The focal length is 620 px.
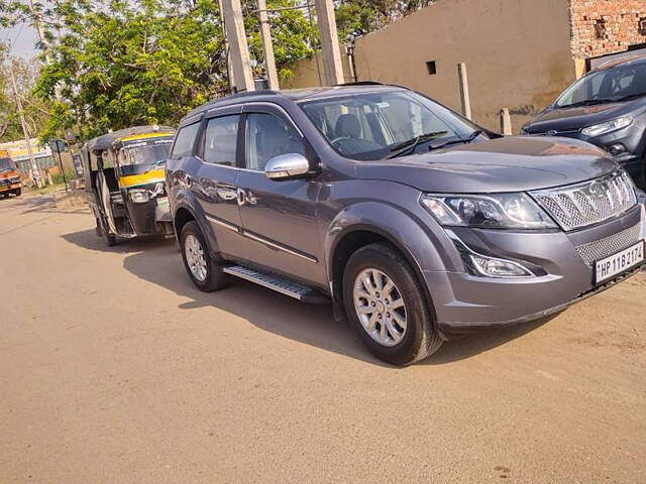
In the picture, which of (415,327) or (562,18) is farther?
(562,18)

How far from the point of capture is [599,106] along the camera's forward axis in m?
7.07

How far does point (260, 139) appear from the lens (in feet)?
16.5

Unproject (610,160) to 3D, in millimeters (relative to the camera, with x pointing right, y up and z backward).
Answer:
(1830, 518, -3961)

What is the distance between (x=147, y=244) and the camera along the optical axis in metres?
10.7

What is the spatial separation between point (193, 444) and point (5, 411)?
1.70m

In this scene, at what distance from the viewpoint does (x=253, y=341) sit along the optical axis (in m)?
4.82

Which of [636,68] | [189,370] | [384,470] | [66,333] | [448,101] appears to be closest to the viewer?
[384,470]

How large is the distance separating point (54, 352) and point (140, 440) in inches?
88.3

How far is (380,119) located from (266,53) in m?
8.25

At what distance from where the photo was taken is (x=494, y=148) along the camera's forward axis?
404cm

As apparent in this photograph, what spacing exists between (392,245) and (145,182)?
22.5 feet

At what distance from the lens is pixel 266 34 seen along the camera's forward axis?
12.3m

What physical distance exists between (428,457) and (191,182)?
3.96m

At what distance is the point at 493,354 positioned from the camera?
12.8ft

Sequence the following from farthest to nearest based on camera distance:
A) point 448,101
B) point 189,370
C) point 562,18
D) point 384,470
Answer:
point 448,101, point 562,18, point 189,370, point 384,470

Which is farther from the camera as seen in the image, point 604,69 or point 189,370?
point 604,69

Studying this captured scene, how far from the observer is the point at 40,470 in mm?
3393

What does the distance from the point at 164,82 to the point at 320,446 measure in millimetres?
16628

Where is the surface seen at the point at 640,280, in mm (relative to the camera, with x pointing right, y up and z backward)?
(2538, -311, -4969)

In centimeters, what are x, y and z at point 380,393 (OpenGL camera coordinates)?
(33, -89, -362)

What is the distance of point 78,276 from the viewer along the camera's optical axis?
859 cm

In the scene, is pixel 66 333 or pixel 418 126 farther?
pixel 66 333
